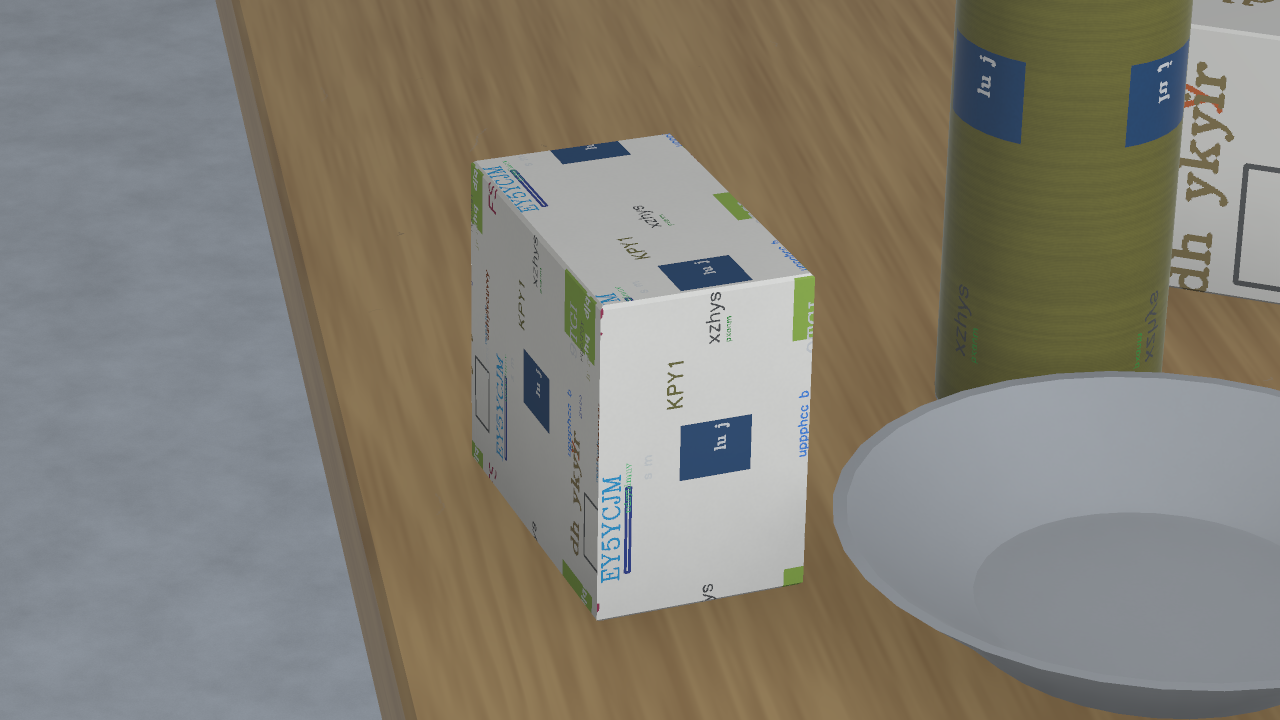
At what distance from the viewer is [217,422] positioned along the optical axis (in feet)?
8.459

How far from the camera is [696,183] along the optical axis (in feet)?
2.812

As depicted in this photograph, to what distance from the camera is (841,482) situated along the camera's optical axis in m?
0.842

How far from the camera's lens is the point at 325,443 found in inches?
37.20

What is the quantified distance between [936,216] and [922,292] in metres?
0.047

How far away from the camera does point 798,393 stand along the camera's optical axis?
82.7cm

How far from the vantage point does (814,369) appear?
944 mm

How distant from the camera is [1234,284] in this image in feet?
3.222

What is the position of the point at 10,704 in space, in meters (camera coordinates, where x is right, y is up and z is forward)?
(-0.365, -0.200, 2.257)

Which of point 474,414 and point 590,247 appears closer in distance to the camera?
point 590,247

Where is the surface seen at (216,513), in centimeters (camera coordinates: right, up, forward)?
(-26.8, -9.7, 246.6)

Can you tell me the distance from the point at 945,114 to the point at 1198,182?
0.424ft

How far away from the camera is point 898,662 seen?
821 mm

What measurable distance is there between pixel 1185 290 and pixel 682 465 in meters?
0.212

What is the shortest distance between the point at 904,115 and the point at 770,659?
0.986 feet

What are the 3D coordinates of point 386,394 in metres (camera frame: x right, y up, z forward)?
(-0.060, -0.008, 0.928)

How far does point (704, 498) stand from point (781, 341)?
3.8 cm

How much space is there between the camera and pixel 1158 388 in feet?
2.914

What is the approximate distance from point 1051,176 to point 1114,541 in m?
0.083
